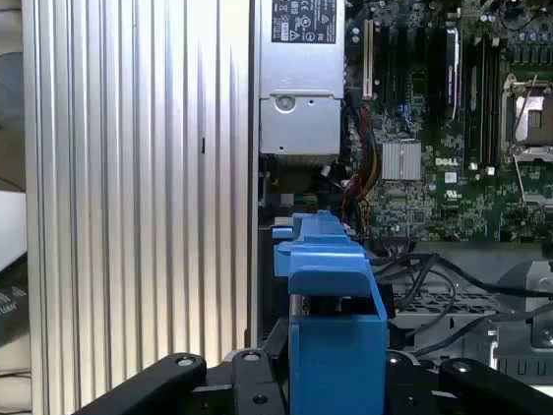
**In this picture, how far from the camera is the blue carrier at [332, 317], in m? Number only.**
0.098

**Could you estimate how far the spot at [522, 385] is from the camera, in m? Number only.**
0.092

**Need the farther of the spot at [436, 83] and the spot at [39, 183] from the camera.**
spot at [39, 183]

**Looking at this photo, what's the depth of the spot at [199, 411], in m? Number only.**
0.101

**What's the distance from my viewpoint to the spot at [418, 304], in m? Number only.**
0.403

